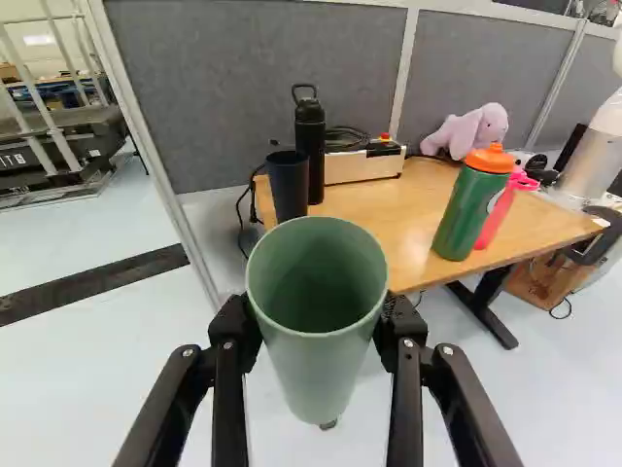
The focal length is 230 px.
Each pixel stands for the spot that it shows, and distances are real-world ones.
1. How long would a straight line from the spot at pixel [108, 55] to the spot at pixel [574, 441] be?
It's about 72.8 inches.
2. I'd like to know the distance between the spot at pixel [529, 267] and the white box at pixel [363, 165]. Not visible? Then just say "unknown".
Roughly 44.1 inches.
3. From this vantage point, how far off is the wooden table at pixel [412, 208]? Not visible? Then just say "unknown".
Its depth is about 25.4 inches.
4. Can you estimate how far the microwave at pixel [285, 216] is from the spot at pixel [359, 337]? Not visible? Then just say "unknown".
unknown
